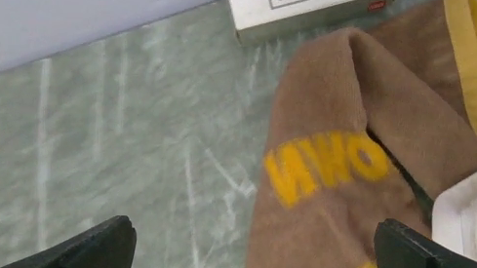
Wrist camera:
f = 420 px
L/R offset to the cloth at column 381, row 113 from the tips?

76 mm to the right

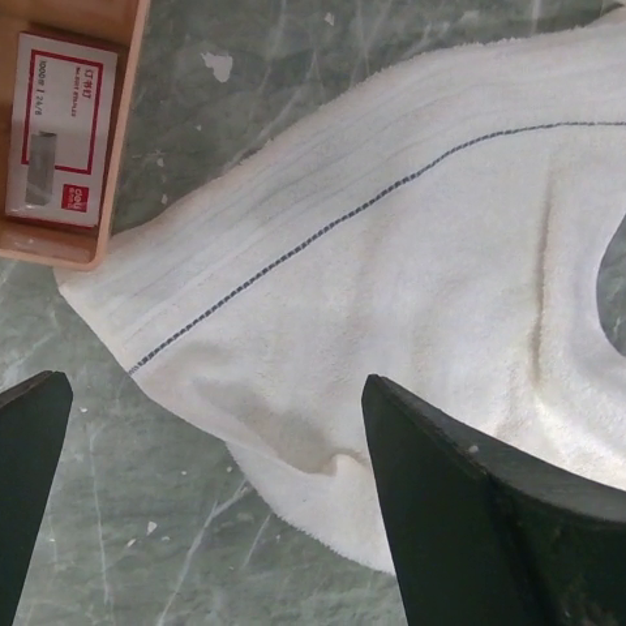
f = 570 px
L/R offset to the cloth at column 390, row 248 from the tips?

80 mm to the right

